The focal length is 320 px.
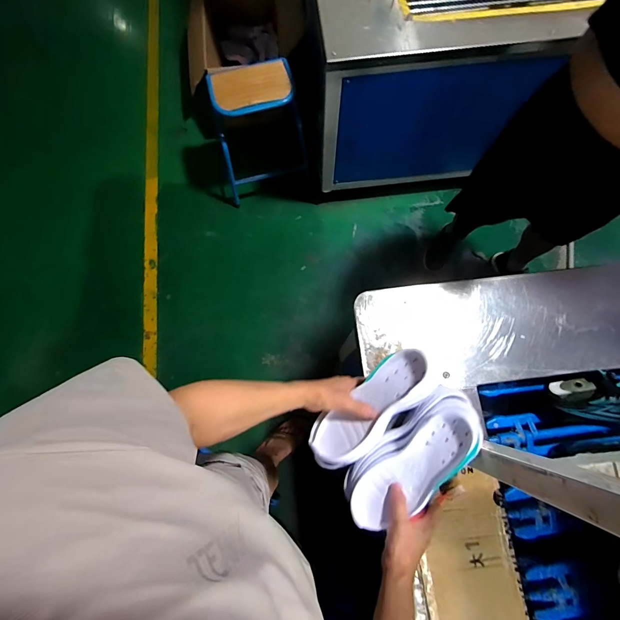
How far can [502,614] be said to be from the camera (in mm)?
588

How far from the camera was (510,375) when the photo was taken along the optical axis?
0.693 meters

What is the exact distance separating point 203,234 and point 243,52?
1.005 metres

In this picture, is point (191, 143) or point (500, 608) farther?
point (191, 143)

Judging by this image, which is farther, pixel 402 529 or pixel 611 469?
pixel 402 529

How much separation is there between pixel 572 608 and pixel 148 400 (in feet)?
2.860

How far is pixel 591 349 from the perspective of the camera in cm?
70.3

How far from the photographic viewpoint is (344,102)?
49.96 inches

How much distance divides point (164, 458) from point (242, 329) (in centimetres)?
130.2

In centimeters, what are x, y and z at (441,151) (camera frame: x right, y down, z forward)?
(55.6, -66.7, 136.5)

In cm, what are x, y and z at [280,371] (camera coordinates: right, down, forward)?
(-13.2, 27.4, 143.7)

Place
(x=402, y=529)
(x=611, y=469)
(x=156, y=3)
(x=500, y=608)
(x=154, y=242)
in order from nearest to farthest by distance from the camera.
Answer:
(x=611, y=469)
(x=402, y=529)
(x=500, y=608)
(x=154, y=242)
(x=156, y=3)

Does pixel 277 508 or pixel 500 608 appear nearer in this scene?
pixel 500 608

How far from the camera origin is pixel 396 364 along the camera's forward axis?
57.4 cm

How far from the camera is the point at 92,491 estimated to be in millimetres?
175

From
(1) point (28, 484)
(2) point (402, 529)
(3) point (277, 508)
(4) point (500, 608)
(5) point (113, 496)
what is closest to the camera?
(1) point (28, 484)

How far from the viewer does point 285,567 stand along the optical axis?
33.1 centimetres

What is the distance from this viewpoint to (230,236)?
1.507 meters

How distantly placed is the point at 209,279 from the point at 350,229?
0.703 metres

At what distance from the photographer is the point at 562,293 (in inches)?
28.81

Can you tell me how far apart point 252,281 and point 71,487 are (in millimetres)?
1389

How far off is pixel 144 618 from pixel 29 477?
0.090m

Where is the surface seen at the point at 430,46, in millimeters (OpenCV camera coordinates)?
(344, -754, 925)
